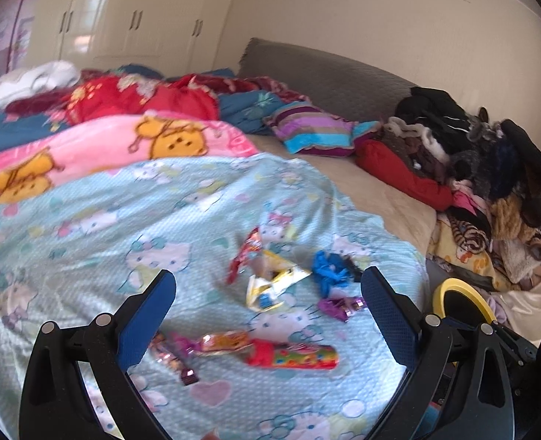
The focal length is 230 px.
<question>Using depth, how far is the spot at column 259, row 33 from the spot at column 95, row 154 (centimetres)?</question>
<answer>approx. 248.7cm</answer>
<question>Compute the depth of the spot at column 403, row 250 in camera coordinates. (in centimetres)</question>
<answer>approx. 44.8cm</answer>
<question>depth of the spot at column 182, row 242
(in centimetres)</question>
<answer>approx. 31.9cm</answer>
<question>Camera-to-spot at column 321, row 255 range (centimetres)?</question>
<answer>approx. 34.7cm</answer>
